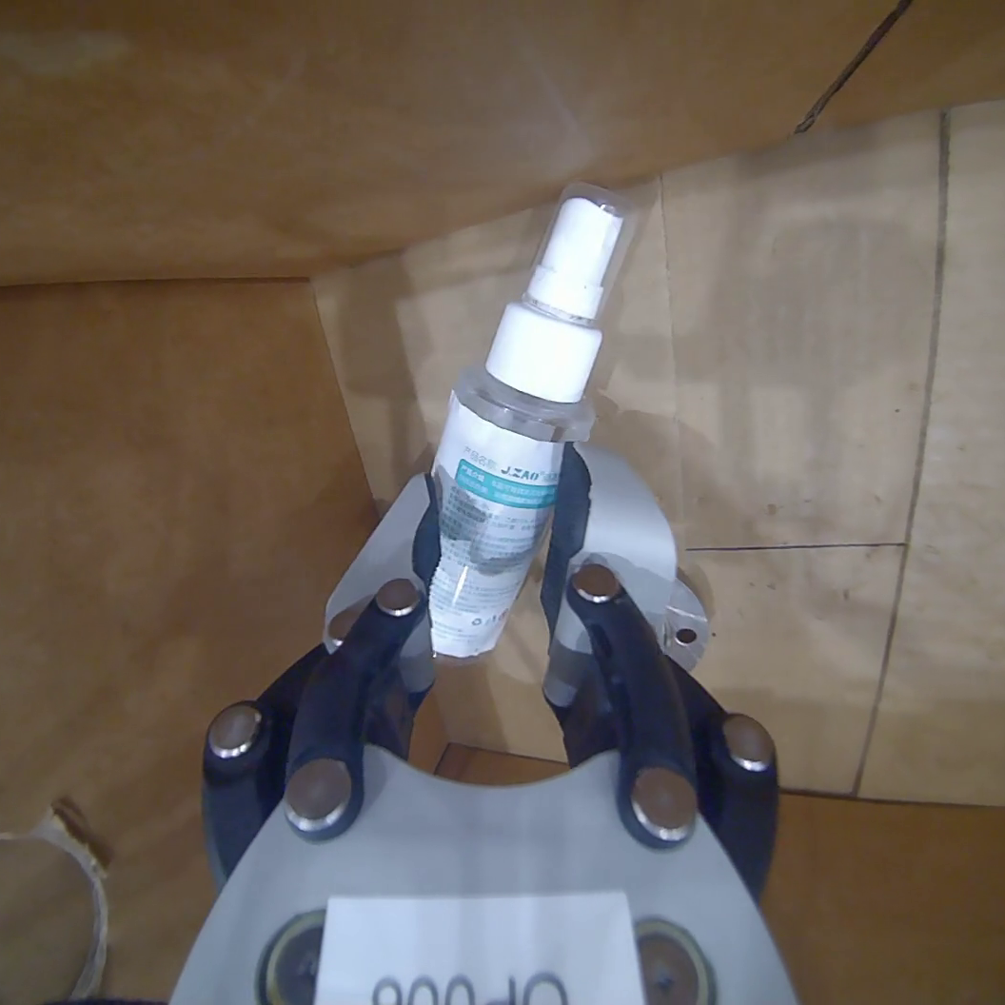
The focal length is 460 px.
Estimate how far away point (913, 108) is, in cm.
8.8
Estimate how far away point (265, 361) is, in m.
0.136
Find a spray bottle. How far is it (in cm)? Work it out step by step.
Pixel: (516, 409)
Edges: (453, 392), (568, 442)
Size in pixels = sqrt((568 - 453)**2 + (442 - 392)**2) = 125 px
Actual size ~ 3.2 cm
Depth = focal length * actual size / size in pixels = 460 * 3.2 / 125 = 11.8 cm
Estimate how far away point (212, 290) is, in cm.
12.2
